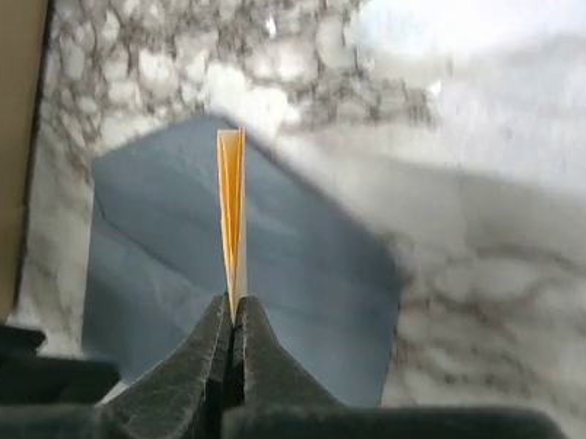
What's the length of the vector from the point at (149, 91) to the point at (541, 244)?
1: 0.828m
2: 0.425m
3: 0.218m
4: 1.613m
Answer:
3
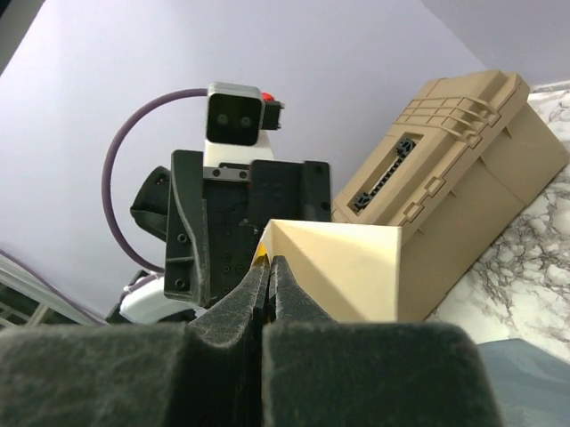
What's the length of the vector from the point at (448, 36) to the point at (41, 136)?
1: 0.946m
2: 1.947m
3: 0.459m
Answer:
1
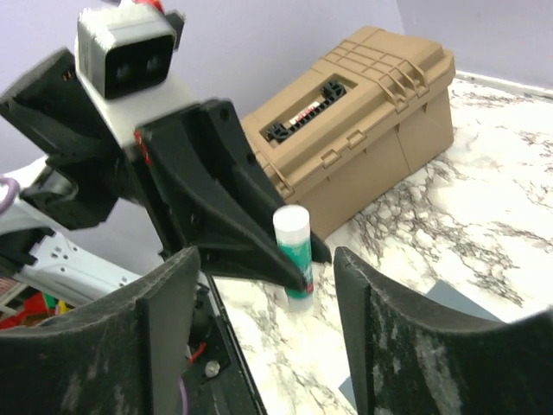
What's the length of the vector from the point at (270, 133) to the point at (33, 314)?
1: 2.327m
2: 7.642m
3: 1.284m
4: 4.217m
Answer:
1
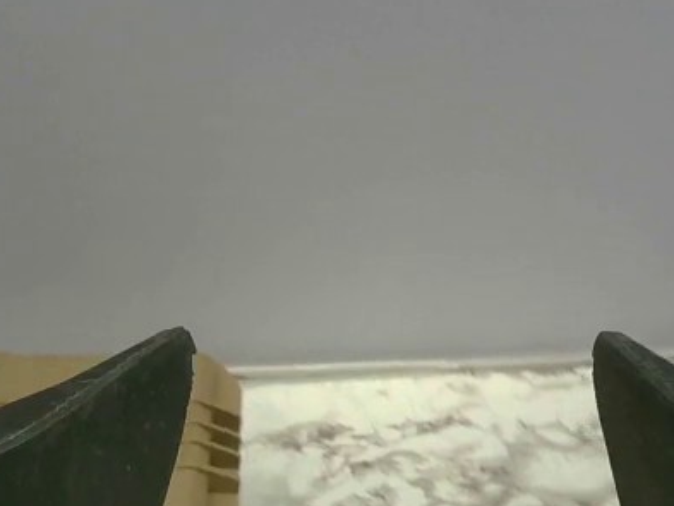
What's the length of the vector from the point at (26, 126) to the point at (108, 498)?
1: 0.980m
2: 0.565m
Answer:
2
